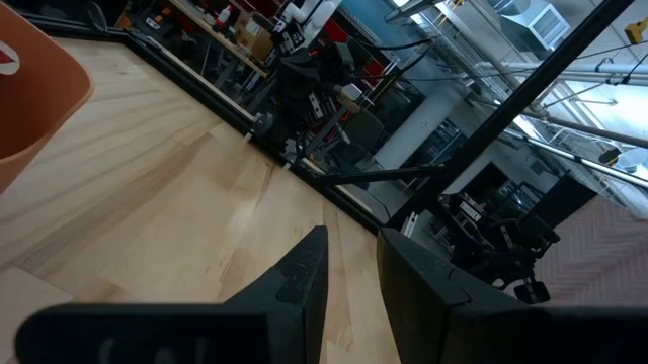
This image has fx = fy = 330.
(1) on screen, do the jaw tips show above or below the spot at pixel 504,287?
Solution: above
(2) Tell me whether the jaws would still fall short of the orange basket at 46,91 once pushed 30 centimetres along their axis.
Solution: no
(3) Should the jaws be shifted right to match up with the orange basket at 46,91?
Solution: no
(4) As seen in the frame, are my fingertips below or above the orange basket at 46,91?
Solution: below
